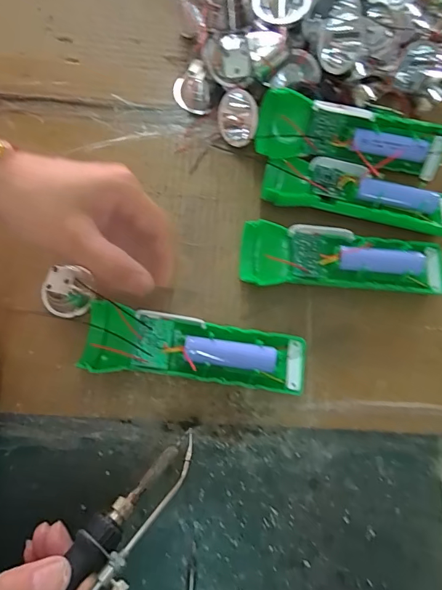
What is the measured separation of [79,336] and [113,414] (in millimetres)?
64

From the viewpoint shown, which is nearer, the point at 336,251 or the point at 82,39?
the point at 336,251

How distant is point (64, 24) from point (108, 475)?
1.259 feet

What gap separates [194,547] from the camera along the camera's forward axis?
27.9 cm

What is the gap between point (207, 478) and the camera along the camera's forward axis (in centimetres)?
29.3

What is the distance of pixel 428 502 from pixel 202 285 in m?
0.225

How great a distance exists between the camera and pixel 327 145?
1.071 ft

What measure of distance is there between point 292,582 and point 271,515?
0.137 ft

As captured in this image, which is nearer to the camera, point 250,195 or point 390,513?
point 390,513

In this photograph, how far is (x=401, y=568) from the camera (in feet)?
0.899

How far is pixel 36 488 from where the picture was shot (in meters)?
0.287

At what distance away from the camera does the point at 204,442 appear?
0.299 m

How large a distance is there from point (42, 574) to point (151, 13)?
442 millimetres

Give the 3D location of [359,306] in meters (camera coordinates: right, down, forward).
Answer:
(0.109, 0.009, 0.321)

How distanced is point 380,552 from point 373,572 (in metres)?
0.013

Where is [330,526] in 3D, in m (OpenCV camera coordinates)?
(0.077, 0.161, 0.284)

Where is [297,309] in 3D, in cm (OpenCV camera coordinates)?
(6.1, 1.1, 32.1)

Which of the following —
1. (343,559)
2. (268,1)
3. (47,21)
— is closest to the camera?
(343,559)

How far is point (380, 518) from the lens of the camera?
0.932 ft

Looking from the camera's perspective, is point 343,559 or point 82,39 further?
point 82,39

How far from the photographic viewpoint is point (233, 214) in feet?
1.132

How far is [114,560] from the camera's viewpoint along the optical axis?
8.34 inches

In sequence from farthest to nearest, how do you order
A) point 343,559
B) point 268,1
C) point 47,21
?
point 47,21
point 268,1
point 343,559
